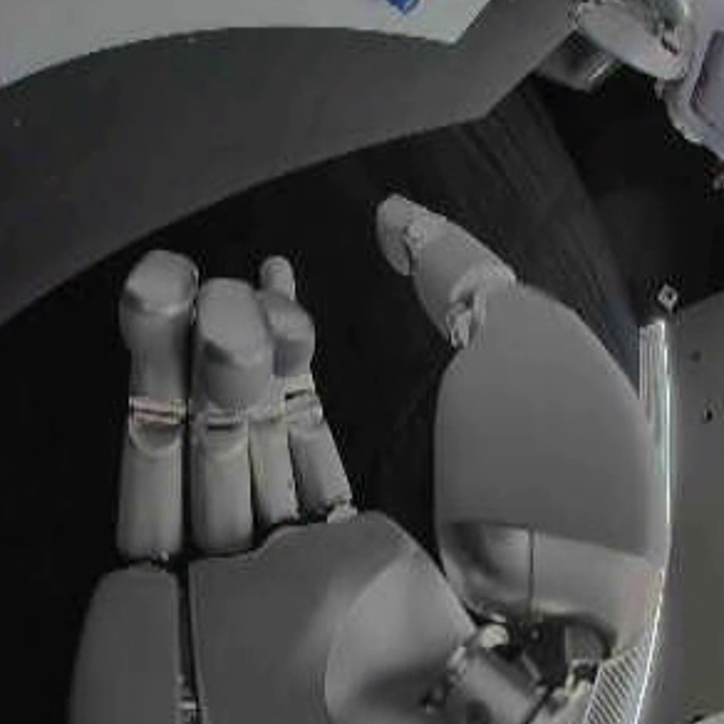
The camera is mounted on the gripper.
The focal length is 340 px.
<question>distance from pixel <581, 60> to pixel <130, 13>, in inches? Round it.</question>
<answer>60 in</answer>
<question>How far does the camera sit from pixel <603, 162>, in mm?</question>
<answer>2065 mm</answer>
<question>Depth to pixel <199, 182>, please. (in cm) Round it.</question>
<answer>25 cm</answer>
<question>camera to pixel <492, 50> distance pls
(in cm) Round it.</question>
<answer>37 cm</answer>
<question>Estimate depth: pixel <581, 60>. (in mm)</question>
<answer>933 mm</answer>
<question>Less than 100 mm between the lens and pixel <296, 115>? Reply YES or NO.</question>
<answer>NO</answer>
